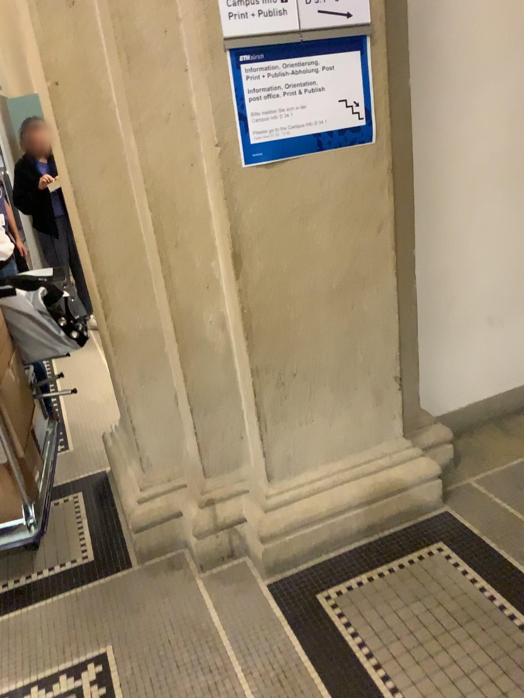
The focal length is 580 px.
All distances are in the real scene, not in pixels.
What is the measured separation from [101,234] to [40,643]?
50.3 inches

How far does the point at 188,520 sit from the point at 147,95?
1354 mm

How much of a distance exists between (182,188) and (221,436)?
824 millimetres

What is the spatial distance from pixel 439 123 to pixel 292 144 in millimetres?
795

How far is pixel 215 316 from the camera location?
6.03 feet

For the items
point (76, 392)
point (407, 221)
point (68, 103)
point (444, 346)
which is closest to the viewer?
point (68, 103)

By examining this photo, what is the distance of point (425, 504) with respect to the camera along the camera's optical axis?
2.12 m

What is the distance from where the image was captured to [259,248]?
1682 millimetres

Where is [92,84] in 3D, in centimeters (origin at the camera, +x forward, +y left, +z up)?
(165, 48, 74)

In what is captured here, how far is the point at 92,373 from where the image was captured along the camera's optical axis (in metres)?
2.97

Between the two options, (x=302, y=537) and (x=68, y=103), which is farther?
(x=302, y=537)

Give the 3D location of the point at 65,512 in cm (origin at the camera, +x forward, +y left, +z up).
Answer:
(242, 82, -69)

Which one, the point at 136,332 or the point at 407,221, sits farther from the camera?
the point at 407,221

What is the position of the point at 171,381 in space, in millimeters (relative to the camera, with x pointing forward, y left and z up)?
(1980, 310, -119)

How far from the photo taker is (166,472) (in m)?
2.09

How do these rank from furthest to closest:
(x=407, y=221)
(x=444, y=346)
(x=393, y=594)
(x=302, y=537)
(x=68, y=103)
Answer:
(x=444, y=346) → (x=407, y=221) → (x=302, y=537) → (x=393, y=594) → (x=68, y=103)

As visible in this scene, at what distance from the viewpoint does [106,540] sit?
87.6 inches

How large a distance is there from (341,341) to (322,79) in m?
0.78

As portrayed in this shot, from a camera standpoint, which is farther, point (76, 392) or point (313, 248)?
point (76, 392)

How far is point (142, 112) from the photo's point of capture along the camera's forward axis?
1578 millimetres

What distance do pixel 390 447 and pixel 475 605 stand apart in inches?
22.7

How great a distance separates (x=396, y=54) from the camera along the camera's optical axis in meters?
1.83

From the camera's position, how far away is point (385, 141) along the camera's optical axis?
1.75m
